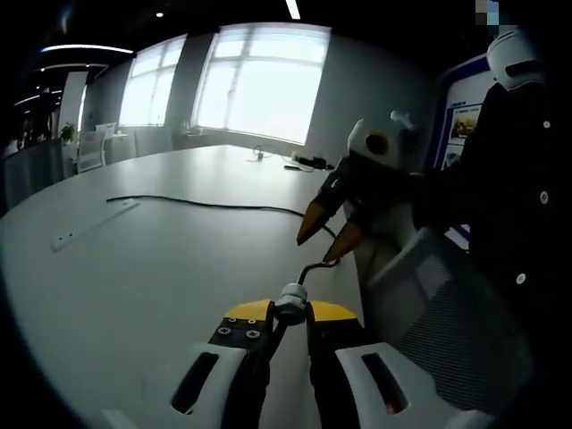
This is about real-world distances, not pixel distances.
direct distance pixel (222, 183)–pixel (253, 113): 6.6 ft
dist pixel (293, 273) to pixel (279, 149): 7.1 ft
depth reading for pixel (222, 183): 2.3 ft
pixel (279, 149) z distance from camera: 7.5 ft
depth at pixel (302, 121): 7.1 ft
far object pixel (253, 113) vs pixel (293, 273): pixel (253, 113)
